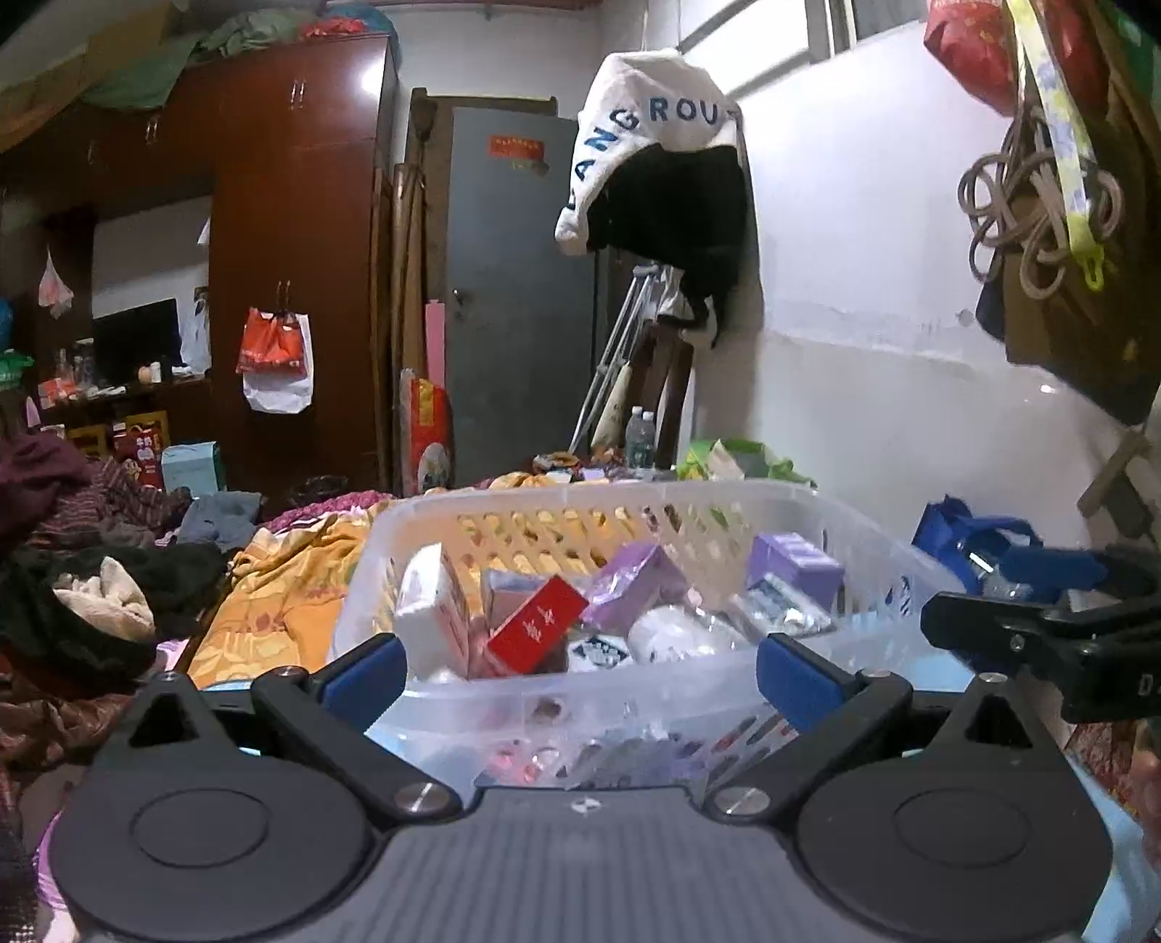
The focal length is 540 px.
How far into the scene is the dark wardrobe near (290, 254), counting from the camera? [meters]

1.874 m.

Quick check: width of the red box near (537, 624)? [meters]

0.027 m.

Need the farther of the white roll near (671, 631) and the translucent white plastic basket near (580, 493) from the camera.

The translucent white plastic basket.

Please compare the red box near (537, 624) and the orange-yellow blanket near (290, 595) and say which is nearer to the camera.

The red box.

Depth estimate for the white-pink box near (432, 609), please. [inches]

9.7 in.

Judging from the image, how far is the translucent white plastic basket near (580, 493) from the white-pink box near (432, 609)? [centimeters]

12.7 cm.

